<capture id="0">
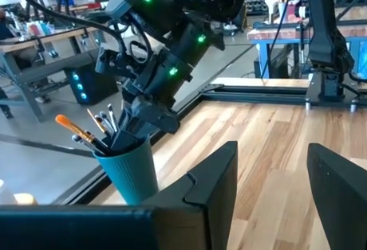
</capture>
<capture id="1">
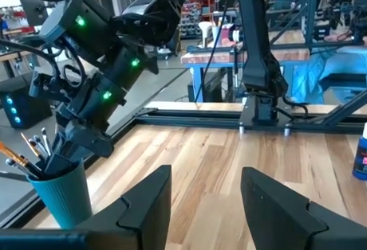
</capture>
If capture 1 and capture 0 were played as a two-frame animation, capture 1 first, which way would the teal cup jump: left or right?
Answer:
Right.
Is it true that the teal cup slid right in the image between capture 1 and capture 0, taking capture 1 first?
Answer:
Yes.
